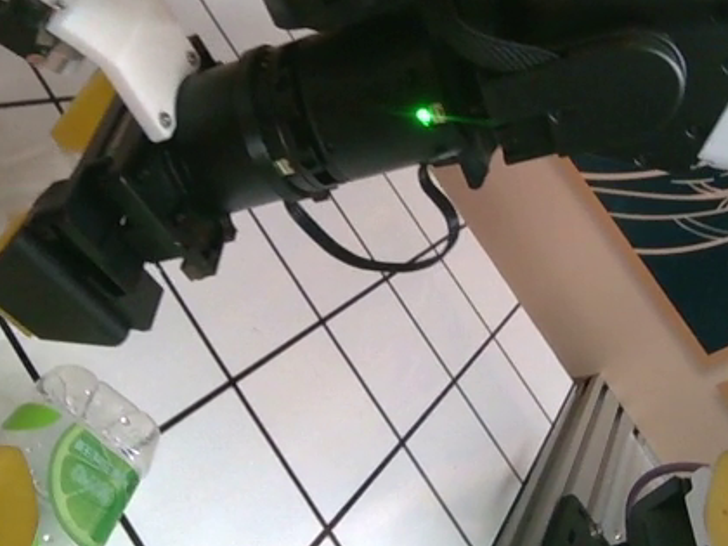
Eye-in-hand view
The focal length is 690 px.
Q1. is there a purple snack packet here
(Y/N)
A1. N

